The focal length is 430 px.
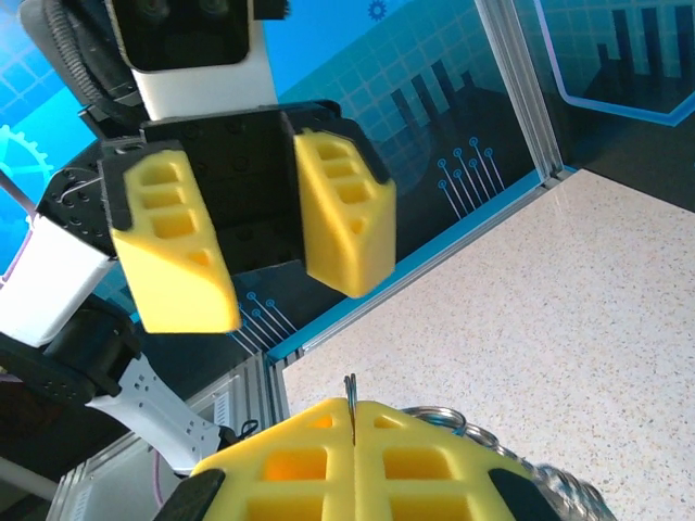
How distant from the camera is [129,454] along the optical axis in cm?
93.7

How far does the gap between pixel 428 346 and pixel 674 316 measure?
0.333 meters

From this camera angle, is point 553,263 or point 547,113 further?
point 547,113

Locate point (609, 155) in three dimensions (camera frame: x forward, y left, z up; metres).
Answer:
(0.706, -0.437, 0.183)

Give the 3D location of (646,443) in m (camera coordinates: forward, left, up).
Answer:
(0.446, -0.316, -0.189)

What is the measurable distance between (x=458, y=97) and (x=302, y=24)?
1.003 ft

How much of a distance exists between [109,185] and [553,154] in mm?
885

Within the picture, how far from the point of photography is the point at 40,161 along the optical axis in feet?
2.160

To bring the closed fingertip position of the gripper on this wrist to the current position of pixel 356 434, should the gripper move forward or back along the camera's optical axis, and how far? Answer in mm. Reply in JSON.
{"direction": "back", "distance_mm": 19}

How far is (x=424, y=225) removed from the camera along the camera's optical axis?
89.0cm

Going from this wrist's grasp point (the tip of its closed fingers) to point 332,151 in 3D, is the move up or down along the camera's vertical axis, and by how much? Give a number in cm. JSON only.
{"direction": "up", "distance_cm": 7.5}

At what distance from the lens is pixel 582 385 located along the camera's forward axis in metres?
0.522

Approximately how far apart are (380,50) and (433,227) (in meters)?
0.361

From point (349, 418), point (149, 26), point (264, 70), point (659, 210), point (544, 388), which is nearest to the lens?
point (349, 418)

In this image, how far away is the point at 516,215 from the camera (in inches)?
31.80

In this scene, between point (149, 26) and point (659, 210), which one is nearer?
point (149, 26)

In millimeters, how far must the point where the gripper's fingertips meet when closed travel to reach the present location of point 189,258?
59

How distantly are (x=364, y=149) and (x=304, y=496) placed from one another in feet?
0.388

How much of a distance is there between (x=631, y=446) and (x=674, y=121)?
16.22 inches

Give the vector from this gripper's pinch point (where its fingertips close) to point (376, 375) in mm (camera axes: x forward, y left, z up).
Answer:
(621, -44, -150)

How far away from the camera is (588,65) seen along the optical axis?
0.626 m

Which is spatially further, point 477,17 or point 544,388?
point 477,17

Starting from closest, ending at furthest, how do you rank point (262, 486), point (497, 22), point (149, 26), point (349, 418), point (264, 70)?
point (262, 486)
point (349, 418)
point (149, 26)
point (264, 70)
point (497, 22)

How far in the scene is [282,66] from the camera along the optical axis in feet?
2.235

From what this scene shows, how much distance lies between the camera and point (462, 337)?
0.674m

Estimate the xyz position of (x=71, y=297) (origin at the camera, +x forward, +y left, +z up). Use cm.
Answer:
(33.6, 22.2, -2.6)

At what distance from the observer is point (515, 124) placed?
0.825 m
